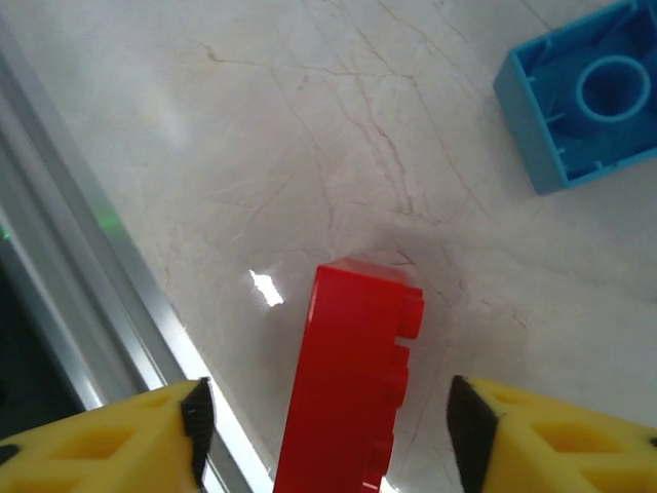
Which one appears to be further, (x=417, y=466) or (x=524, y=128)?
(x=417, y=466)

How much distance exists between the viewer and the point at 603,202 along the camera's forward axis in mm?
101

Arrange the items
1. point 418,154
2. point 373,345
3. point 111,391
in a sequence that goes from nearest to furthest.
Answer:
1. point 373,345
2. point 418,154
3. point 111,391

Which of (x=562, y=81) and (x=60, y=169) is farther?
(x=60, y=169)

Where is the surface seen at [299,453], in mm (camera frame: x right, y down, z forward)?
(-5, 45, 88)

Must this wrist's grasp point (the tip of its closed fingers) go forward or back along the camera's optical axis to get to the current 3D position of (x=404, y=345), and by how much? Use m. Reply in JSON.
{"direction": "forward", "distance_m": 0.020}

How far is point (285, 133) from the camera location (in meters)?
0.12

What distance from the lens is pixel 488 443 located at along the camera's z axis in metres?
0.07

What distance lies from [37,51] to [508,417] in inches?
6.88

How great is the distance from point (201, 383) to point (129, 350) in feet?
0.20

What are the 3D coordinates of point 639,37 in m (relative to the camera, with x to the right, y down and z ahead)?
(0.070, -0.047, 0.089)

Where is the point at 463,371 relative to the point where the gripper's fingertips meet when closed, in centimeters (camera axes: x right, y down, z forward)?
(3.7, -0.1, 1.7)

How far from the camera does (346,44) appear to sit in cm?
11.3

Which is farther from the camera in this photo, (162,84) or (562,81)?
(162,84)

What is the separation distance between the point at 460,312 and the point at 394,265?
0.02 m

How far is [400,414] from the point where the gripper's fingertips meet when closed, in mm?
31

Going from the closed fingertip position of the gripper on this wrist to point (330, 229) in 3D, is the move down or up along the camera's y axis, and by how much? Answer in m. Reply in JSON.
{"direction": "up", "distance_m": 0.040}

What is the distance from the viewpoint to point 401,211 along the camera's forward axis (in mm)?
111

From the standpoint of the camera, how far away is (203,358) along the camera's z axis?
126 mm

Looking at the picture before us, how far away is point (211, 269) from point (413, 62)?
0.08 m

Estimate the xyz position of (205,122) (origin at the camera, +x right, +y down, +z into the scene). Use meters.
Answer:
(-0.036, -0.038, 0.123)

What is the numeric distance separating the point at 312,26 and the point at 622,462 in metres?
0.12

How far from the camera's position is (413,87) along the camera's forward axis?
0.11 metres

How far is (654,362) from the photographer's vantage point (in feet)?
0.33

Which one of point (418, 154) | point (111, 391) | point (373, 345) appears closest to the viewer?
point (373, 345)

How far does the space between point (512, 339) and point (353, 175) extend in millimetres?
62

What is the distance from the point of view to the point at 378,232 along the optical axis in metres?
0.11
